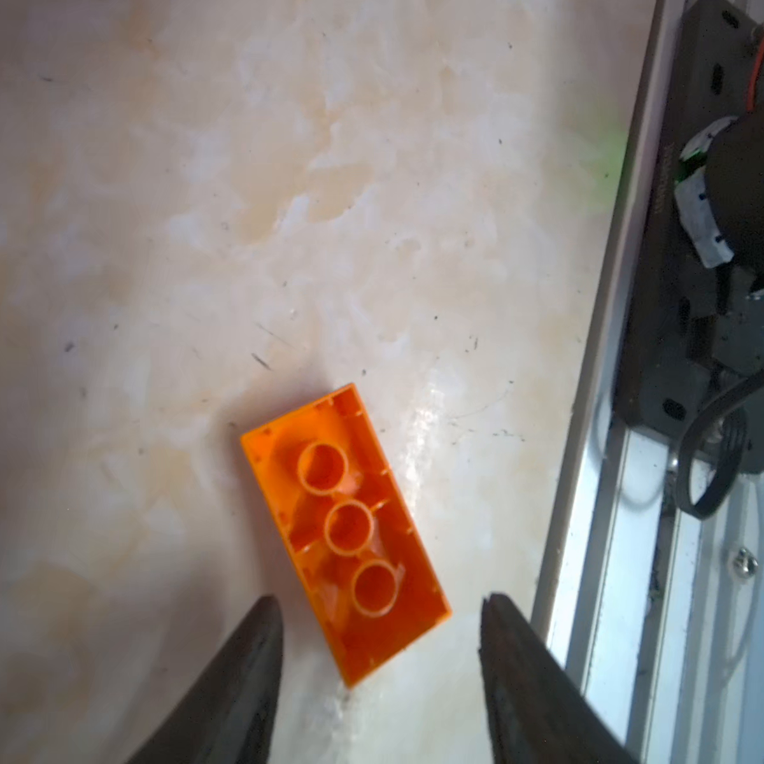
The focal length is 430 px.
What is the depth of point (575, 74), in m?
0.181
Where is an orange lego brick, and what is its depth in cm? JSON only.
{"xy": [316, 457], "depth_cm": 11.7}
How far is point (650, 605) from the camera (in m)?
0.155
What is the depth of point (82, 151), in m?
0.123
